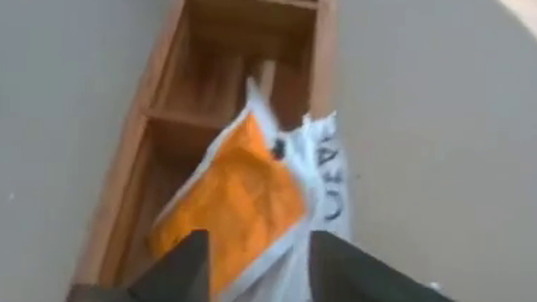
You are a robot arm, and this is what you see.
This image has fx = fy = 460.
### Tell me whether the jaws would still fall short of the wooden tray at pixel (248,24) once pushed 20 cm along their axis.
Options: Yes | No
No

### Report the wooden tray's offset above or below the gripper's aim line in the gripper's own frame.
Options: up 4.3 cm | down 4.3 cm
up 4.3 cm

